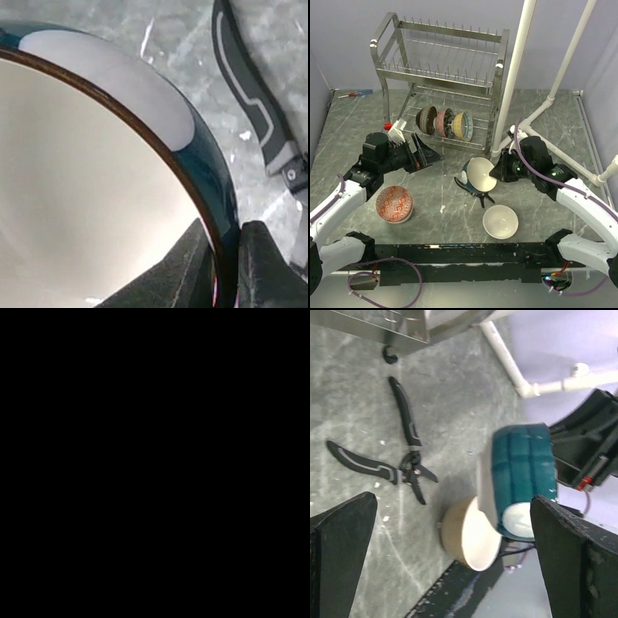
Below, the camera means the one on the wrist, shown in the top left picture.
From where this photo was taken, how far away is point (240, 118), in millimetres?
306 millimetres, roughly.

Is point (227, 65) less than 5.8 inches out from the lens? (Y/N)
N

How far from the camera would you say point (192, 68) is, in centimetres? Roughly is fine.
The camera is 33 centimetres from point (192, 68).

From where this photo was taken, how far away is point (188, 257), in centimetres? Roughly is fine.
11 centimetres, roughly.

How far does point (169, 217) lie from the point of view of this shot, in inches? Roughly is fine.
Somewhere near 6 inches.

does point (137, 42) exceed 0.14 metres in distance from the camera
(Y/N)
Y

